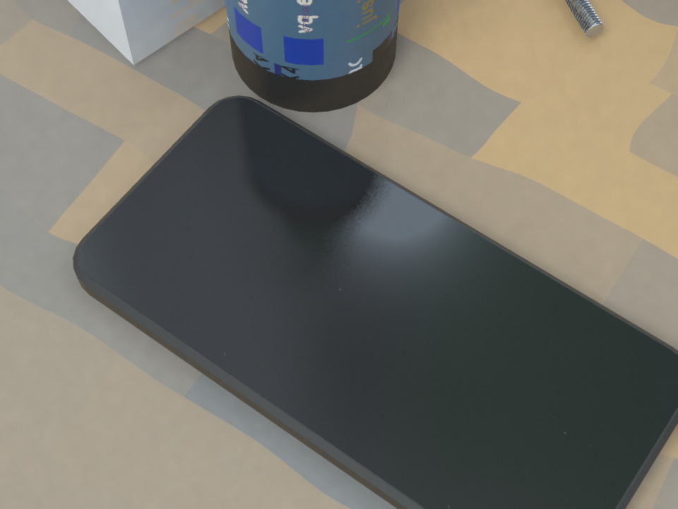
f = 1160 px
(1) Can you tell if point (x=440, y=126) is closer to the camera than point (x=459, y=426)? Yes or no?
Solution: no
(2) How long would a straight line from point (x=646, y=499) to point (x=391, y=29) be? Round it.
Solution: 14 cm
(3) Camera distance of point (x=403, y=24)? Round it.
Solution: 35 cm
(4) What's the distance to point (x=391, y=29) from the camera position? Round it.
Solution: 32 cm
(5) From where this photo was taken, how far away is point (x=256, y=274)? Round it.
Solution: 30 cm
